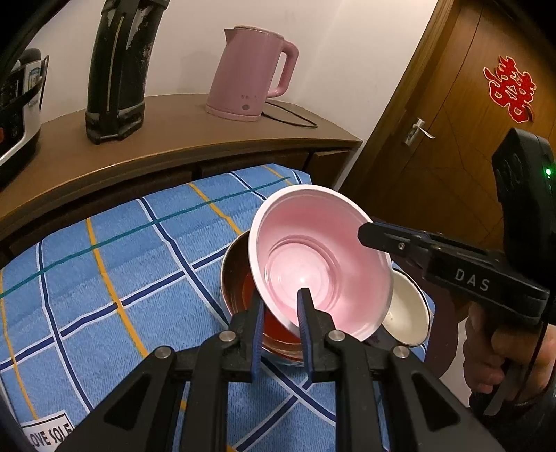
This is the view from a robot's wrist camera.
What distance is the point at (368, 315) from the camera at? It's about 14.7 centimeters away.
From the camera, how far is the point at (228, 370)? Somewhere near 6.5 centimeters.
Between the point at (159, 120) and the point at (380, 177), what's closest to the camera? The point at (159, 120), by the look of it.
How far away does the point at (378, 164) sit from the point where this was shot? I'd say 86.1 centimeters.
What distance is there between the point at (378, 164) and the point at (450, 275)? ~93.8 centimeters
